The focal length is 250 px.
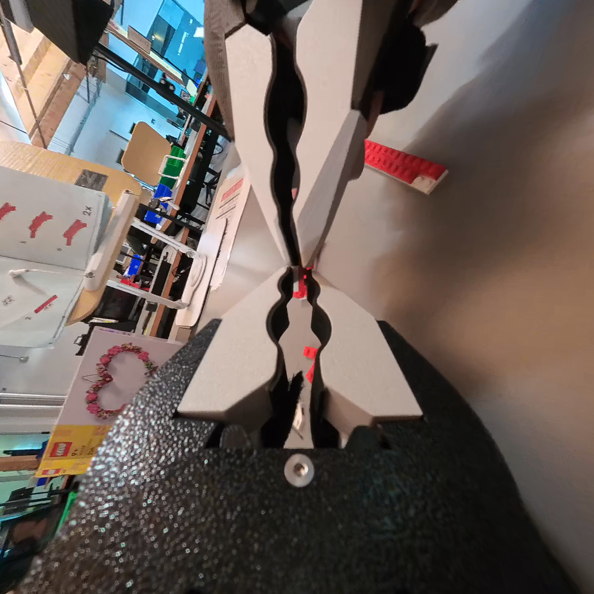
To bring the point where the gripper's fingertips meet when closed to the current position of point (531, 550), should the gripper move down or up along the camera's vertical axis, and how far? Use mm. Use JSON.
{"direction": "down", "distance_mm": 59}

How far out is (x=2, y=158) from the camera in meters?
0.42

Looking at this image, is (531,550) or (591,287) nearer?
(531,550)

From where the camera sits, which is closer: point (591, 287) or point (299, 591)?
point (299, 591)

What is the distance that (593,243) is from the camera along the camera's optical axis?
9.6 centimetres

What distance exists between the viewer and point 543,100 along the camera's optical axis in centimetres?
12.4

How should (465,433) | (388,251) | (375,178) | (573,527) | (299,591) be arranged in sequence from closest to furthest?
(299,591) < (465,433) < (573,527) < (388,251) < (375,178)

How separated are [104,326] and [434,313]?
2.99m

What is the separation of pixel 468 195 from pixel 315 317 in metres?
0.12

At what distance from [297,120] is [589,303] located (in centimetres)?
14.8

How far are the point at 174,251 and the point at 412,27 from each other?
6.052 feet

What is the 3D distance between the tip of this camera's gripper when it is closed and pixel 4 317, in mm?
413

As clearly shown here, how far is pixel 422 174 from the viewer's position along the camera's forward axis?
0.16m

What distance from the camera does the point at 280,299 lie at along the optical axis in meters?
0.11

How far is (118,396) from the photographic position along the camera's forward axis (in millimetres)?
402

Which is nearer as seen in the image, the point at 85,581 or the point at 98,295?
the point at 85,581

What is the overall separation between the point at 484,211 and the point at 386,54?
0.09 meters

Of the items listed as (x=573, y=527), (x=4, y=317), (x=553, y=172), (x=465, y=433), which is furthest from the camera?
(x=4, y=317)

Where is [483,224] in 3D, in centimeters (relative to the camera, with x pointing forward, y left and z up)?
(12.9, -9.7, 3.7)

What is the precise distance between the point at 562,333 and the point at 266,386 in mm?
114

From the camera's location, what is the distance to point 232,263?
40.3cm

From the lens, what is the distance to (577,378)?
0.09 m

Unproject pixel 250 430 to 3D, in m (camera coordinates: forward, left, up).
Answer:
(0.072, 0.014, -0.039)

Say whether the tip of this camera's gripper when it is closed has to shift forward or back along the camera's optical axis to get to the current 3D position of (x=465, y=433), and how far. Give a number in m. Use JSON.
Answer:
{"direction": "back", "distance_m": 0.092}

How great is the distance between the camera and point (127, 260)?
12.710 feet

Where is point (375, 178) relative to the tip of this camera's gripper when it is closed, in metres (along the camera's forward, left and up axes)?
(0.051, -0.064, 0.082)

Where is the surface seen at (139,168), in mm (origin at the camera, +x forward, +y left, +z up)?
(1640, 1037, 844)
